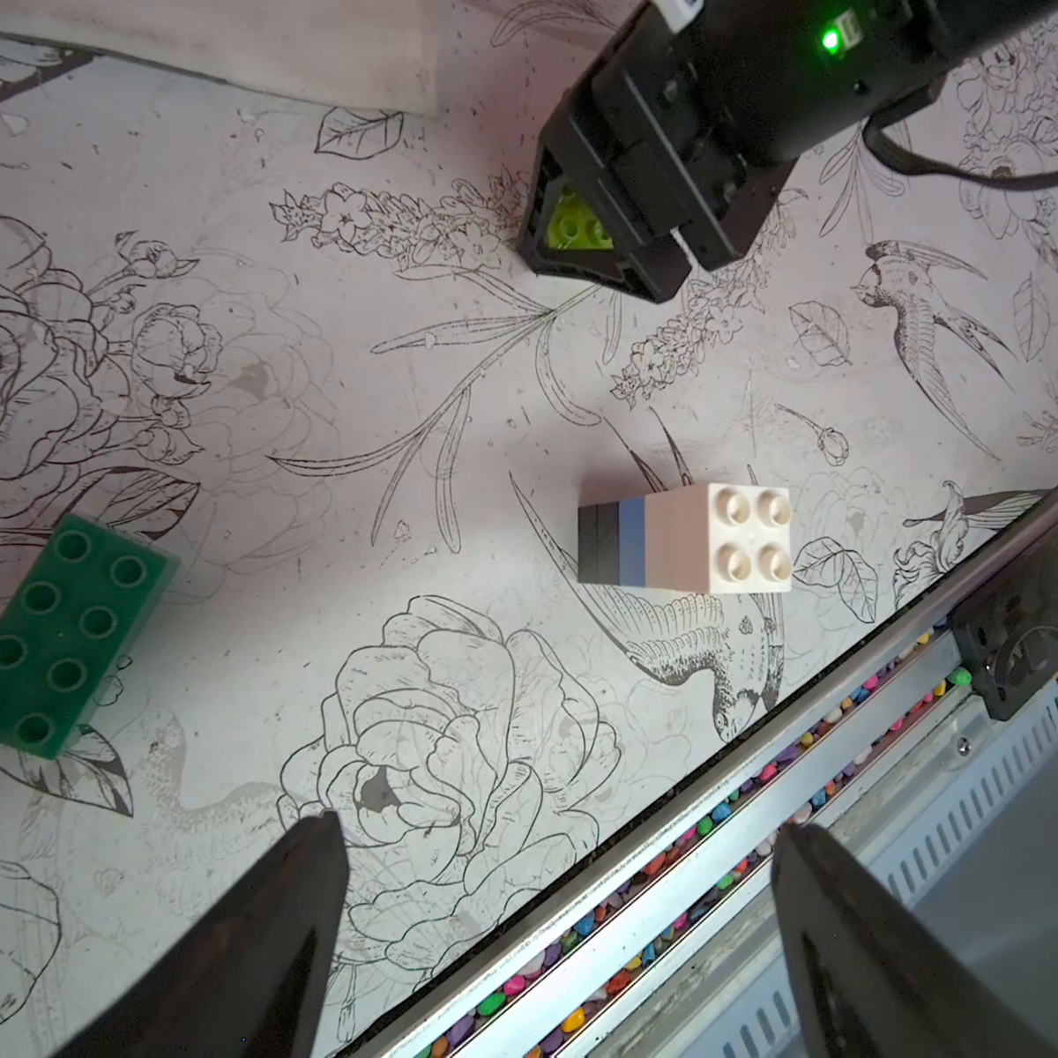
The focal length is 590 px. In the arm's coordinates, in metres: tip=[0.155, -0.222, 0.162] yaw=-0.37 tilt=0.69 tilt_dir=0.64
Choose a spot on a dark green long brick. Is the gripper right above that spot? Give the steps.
Dark green long brick: at (63, 637)
Spot straight below the gripper: (413, 696)
Error right in the image ≈ -0.106 m
Error up in the image ≈ 0.027 m
Image right, in the arm's axes = (cos(yaw), sin(yaw)) = (cos(-0.37), sin(-0.37)) = (0.932, -0.362)
Image up, in the arm's axes = (-sin(yaw), cos(yaw)) = (0.362, 0.932)
Move = error right · image right + error up · image up = -0.106 · (0.932, -0.362) + 0.027 · (0.362, 0.932) = (-0.089, 0.064) m
Target = tip + move = (0.155, -0.222) + (-0.089, 0.064) = (0.066, -0.158) m
Length of the move = √((-0.089)² + 0.064²) = 0.110 m
Lined up (within 0.02 m)? 0.110 ≥ 0.02, so no
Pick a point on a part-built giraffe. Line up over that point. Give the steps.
Part-built giraffe: at (689, 549)
Spot straight below the gripper: (413, 696)
Error right in the image ≈ 0.070 m
Error up in the image ≈ 0.051 m
Image right, in the arm's axes = (cos(yaw), sin(yaw)) = (cos(-0.37), sin(-0.37)) = (0.932, -0.362)
Image up, in the arm's axes = (-sin(yaw), cos(yaw)) = (0.362, 0.932)
Move = error right · image right + error up · image up = 0.070 · (0.932, -0.362) + 0.051 · (0.362, 0.932) = (0.084, 0.022) m
Target = tip + move = (0.155, -0.222) + (0.084, 0.022) = (0.239, -0.200) m
Length of the move = √(0.084² + 0.022²) = 0.087 m
Lined up to begin with (within 0.02 m)? 0.087 ≥ 0.02, so no
